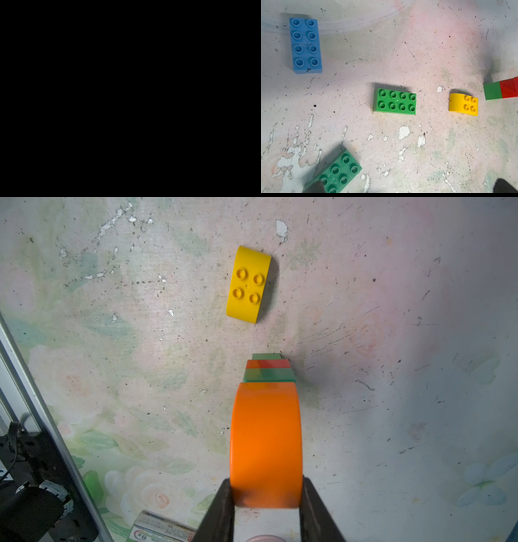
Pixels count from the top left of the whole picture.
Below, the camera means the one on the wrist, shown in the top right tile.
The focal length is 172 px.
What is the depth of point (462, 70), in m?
0.348
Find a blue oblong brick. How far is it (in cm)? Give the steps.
Location: (304, 45)
Endpoints: (303, 18), (308, 73)
Apparent span = sqrt((308 - 303)**2 + (73 - 18)**2) = 55 px
Physical span ~ 6.6 cm
Depth = focal length * physical span / apparent span = 172 * 6.6 / 55 = 20.6 cm
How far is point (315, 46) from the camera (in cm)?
21.8
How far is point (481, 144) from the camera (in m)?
0.343
